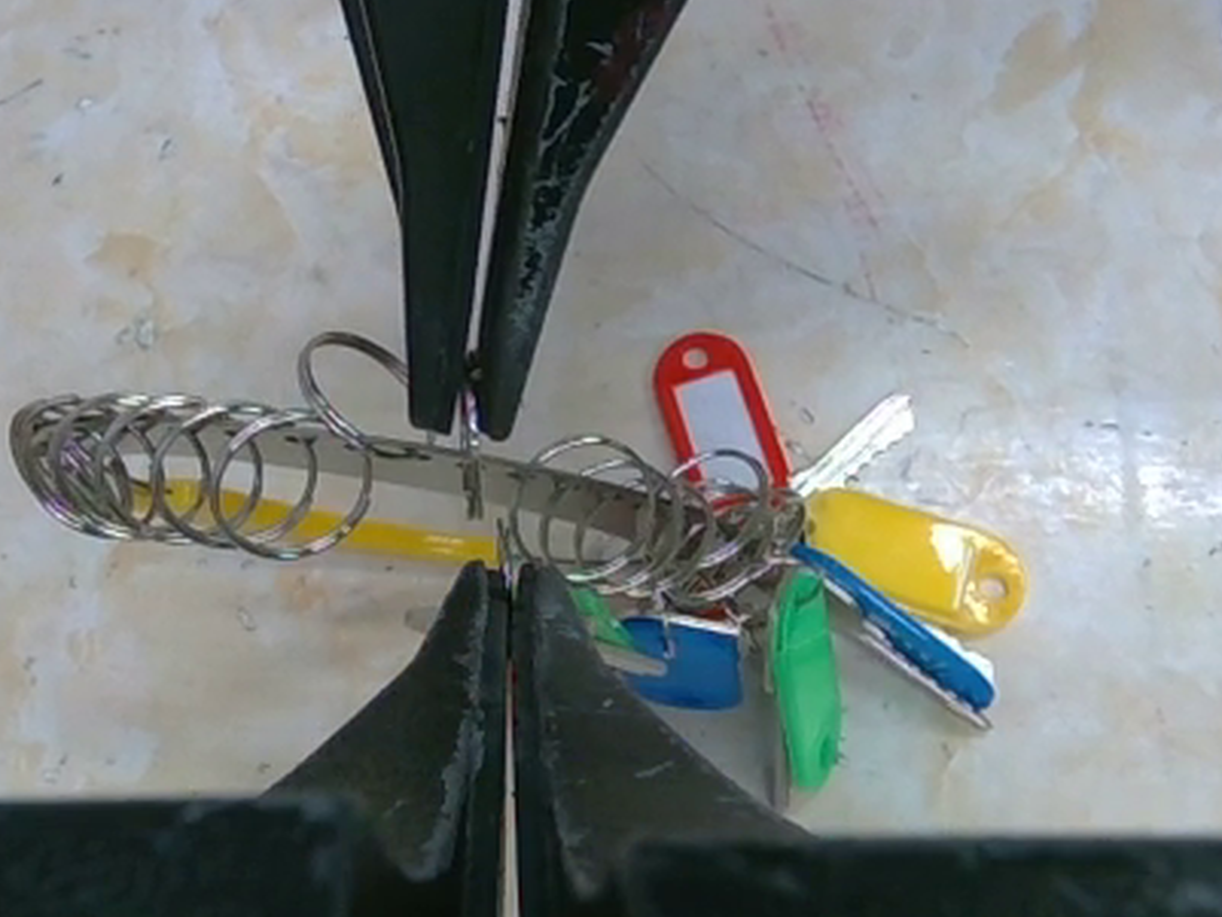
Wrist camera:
> Which of the yellow-tagged key @ <943, 568> or the red tag @ <708, 382> does not have the other one to its left, from the camera's view?
the red tag
> If you rotated the image a full 360 degrees, which side of the yellow-tagged key @ <943, 568> would the red tag @ <708, 382> be on, right or left?
left
